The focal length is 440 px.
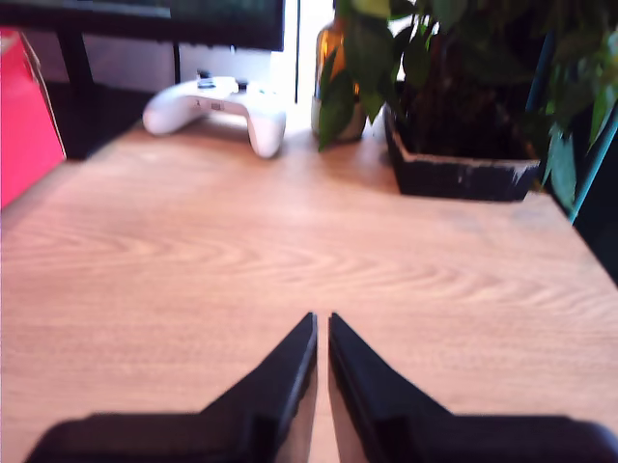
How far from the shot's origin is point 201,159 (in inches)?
17.63

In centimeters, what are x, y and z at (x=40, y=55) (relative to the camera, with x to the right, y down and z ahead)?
(-34.6, -22.3, 55.5)

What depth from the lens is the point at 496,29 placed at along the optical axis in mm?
387

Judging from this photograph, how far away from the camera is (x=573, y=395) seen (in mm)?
245

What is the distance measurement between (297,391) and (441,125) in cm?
40.7

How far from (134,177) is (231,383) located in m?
0.25

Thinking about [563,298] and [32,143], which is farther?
[32,143]

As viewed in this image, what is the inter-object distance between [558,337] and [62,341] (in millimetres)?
301

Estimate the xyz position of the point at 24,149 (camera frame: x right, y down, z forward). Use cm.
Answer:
(-23.9, -6.8, 36.3)

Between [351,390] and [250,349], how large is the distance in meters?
0.18

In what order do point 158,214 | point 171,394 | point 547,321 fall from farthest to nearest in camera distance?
1. point 158,214
2. point 547,321
3. point 171,394

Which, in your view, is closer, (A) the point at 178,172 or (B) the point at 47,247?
(B) the point at 47,247

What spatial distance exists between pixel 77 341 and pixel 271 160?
25.9cm

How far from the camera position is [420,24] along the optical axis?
0.38 meters

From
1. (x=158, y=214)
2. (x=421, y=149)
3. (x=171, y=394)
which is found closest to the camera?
(x=171, y=394)

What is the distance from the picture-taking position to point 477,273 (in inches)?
12.85

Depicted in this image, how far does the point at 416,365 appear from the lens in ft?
0.84

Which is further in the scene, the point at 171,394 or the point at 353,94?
the point at 353,94

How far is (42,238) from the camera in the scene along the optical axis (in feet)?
1.08

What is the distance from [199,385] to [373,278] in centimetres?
13.9

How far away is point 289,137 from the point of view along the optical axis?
0.51m

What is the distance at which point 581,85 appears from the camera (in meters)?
0.33

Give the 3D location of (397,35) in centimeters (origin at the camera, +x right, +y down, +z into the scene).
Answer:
(7.3, -17.3, 38.9)
